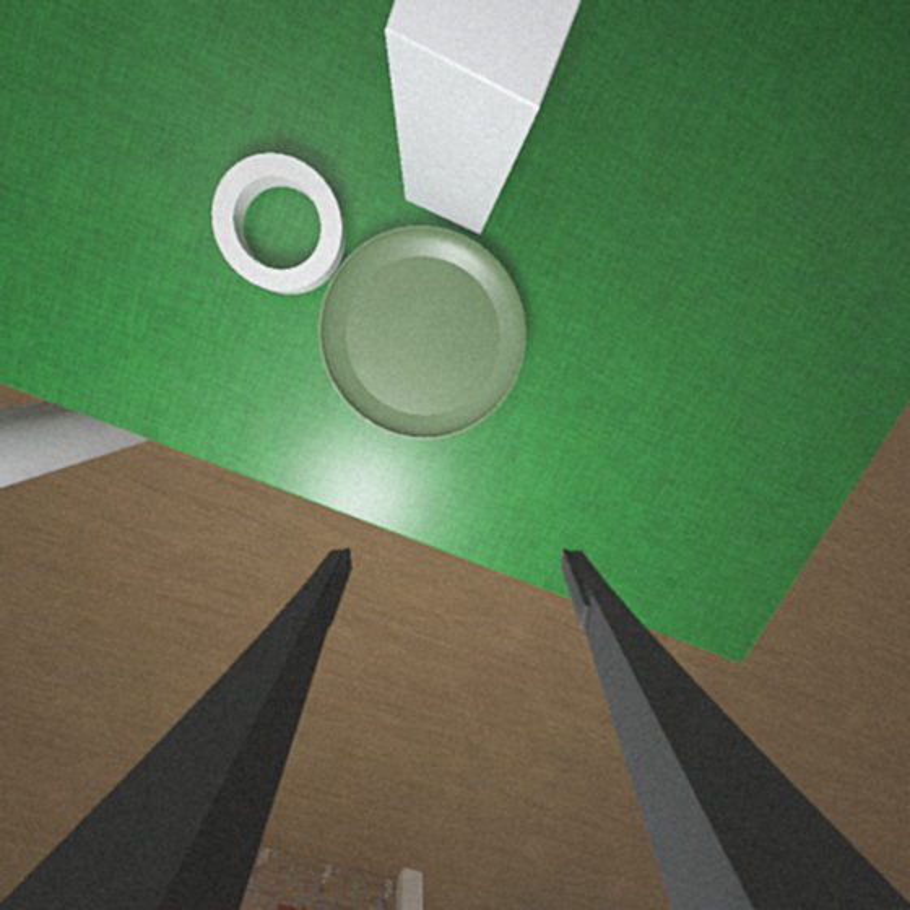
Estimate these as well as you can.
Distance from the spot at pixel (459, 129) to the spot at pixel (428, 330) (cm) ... 20 centimetres
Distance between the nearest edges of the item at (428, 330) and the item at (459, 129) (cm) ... 1 centimetre
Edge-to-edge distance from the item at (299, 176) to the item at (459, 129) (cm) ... 6 centimetres
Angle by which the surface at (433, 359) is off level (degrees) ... 0 deg
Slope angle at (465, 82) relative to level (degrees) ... 89 deg
